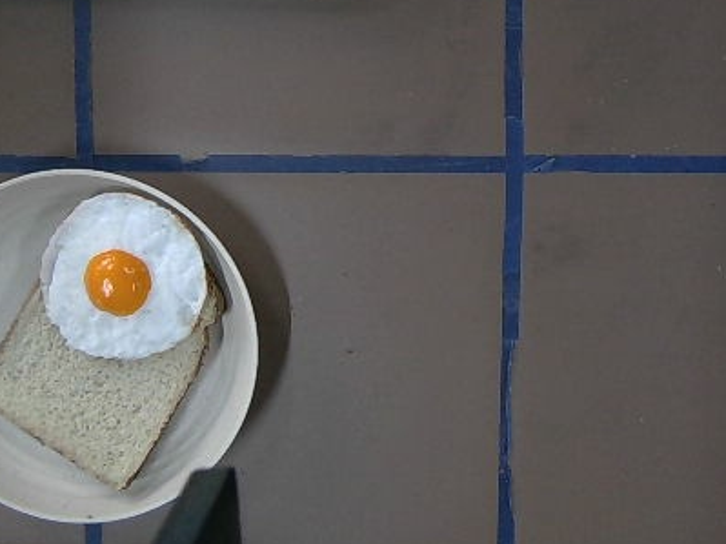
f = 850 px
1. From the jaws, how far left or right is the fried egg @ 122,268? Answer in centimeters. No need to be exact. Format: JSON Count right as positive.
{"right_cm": -18}
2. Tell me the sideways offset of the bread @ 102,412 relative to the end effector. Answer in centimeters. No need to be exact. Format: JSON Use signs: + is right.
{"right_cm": -19}
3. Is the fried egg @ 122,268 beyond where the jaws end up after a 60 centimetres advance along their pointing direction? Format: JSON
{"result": false}
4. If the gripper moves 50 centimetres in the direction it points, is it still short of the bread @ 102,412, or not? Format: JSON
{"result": false}
